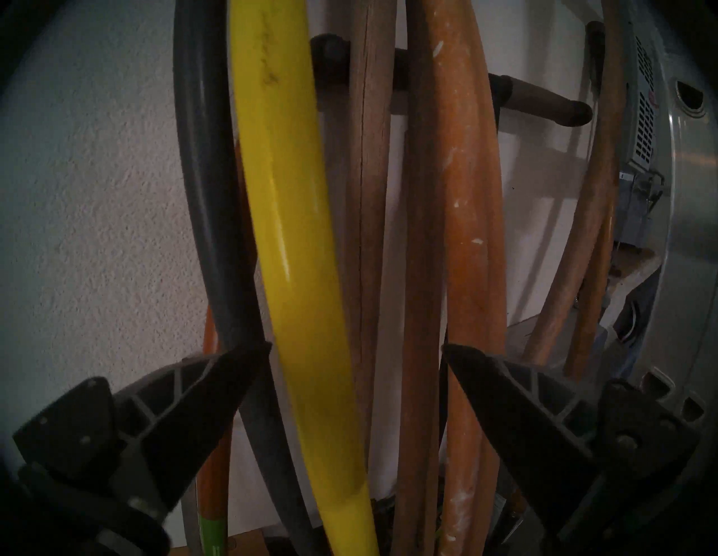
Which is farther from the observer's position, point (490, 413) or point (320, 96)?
point (320, 96)

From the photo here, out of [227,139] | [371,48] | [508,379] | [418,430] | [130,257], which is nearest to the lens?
[508,379]

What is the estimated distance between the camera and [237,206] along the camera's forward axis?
0.151 meters

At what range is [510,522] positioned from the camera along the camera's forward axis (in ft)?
1.462

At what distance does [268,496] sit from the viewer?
0.402 m

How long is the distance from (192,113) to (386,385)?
15.29 inches

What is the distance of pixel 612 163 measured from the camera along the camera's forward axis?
248mm

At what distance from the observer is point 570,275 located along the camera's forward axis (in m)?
0.287

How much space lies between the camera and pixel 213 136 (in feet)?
0.434

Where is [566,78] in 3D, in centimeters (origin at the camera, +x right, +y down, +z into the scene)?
(34.7, -32.8, 36.2)

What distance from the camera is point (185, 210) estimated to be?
20.9cm

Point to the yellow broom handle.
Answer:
(296, 248)

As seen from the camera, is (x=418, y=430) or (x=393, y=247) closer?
(x=418, y=430)

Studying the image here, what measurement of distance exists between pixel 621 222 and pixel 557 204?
149.5cm

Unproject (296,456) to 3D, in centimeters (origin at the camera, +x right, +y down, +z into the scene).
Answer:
(-9.1, 27.2, 38.7)

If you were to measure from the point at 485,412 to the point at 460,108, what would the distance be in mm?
148

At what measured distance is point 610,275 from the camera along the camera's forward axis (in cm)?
101.7

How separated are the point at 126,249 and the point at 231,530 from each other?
0.531m
